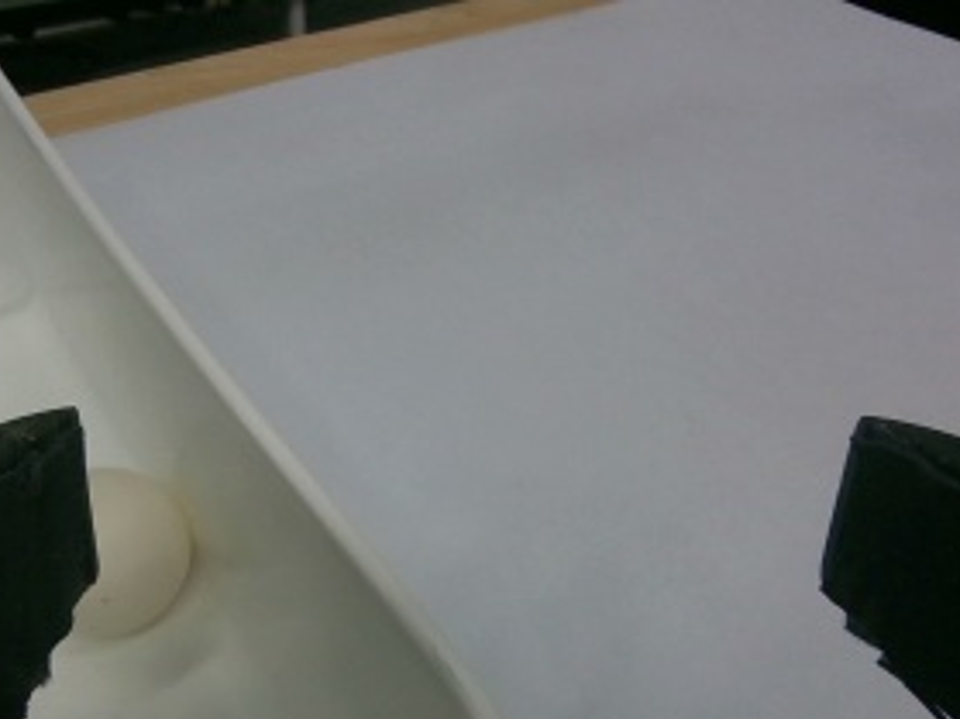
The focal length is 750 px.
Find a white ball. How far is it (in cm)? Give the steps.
Pixel: (142, 534)
Edge pixels: (128, 636), (144, 479)
Apparent span = √((144 - 128)² + (636 - 479)²) = 158 px
Real span ≈ 3.9 cm
Distance from the camera = focal length · real span / apparent span = 750 · 3.9 / 158 = 18.5 cm
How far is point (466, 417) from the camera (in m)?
0.250
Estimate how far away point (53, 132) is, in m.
0.412
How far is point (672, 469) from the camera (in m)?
0.240
